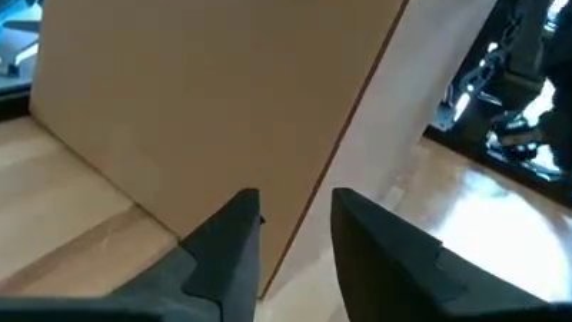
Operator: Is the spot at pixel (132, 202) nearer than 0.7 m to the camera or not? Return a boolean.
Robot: True
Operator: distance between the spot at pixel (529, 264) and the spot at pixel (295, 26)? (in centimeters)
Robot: 36.7 cm.
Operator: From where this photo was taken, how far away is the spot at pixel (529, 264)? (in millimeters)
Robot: 470 mm.
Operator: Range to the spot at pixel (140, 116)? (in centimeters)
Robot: 31.3 cm.
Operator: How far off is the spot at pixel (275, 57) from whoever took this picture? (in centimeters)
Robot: 25.0 cm.
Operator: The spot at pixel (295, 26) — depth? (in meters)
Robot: 0.240 m.
